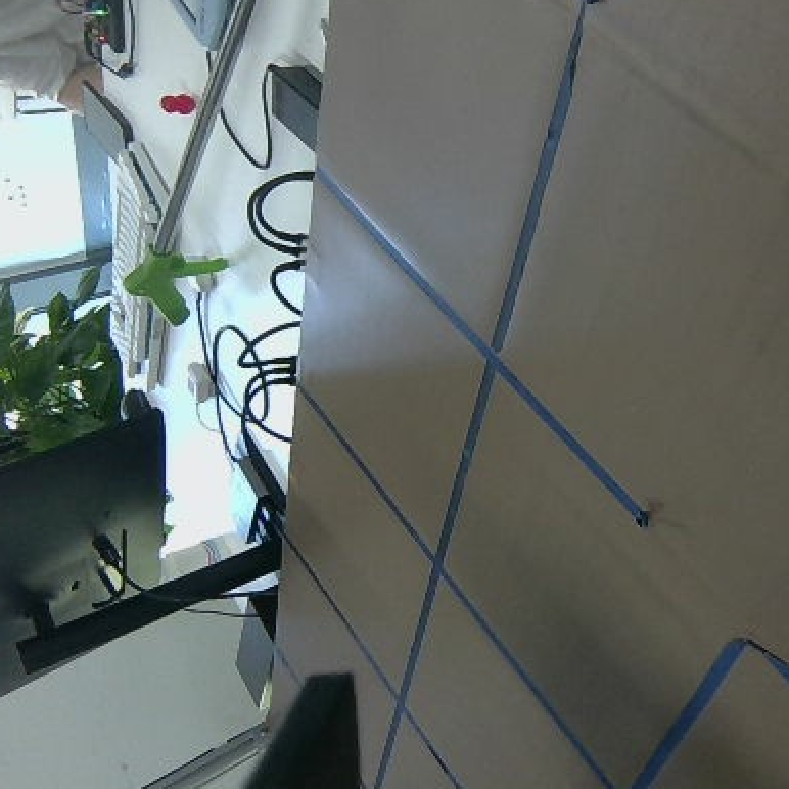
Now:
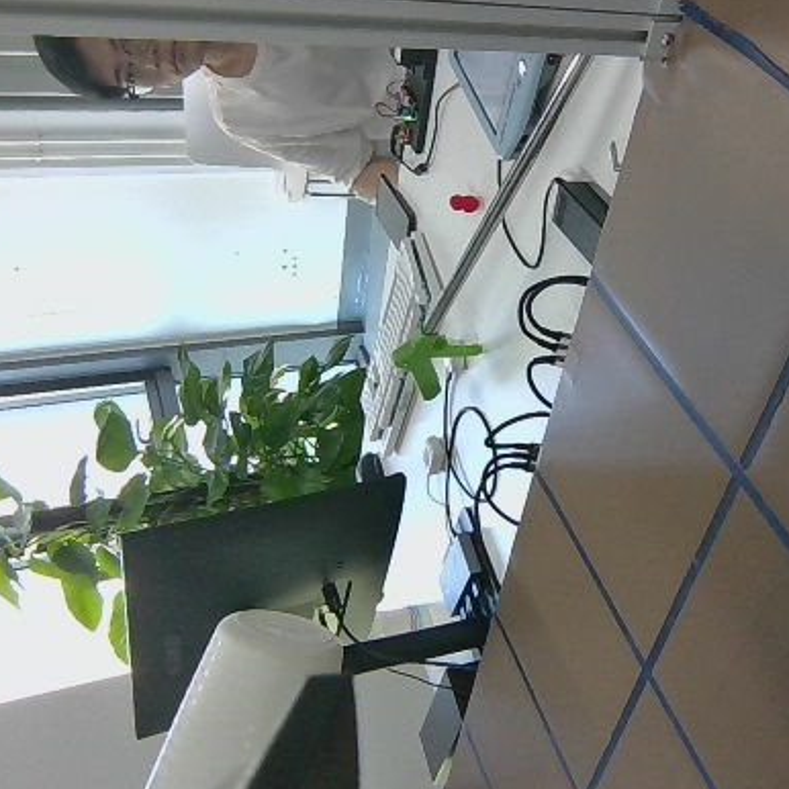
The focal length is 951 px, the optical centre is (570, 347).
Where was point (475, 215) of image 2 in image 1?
[191, 116]
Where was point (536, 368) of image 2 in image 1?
[281, 276]
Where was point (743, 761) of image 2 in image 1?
[538, 635]
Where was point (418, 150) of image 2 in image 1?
[118, 49]
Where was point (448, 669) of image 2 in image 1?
[251, 597]
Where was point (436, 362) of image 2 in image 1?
[179, 284]
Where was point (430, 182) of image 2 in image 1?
[138, 85]
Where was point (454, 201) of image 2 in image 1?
[166, 103]
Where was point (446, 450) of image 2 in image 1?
[211, 375]
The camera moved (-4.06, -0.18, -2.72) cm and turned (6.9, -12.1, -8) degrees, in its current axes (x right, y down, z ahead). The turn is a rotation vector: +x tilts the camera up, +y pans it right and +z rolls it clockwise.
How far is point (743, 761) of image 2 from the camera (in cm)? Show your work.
In image 1: (538, 635)
Lens distortion: small
Corrected for the turn = (538, 635) rotated by (-6.9, 12.1, 8) degrees = (693, 776)
Shift in x = 693 − 743 = -50 px
Pixels from centre = 693 − 570 = 123 px
Depth = (focal length × move right − pixels from centre × move ahead) / shift = (951 × (-4.06) − 123 × (-2.72)) / (-50) = (-3861.06 − (-334.56)) / (-50) = -3526.5 / (-50) = 70.5 cm
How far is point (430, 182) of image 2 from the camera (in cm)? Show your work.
In image 1: (138, 85)
Lens distortion: small
Corrected for the turn = (138, 85) rotated by (-6.9, 12.1, 8) degrees = (398, 179)
Shift in x = 398 − 430 = -32 px
Pixels from centre = 398 − 570 = -172 px
Depth = (focal length × move right − pixels from centre × move ahead) / shift = (951 × (-4.06) − (-172) × (-2.72)) / (-32) = (-3861.06 − 467.84) / (-32) = -4328.9 / (-32) = 135.3 cm
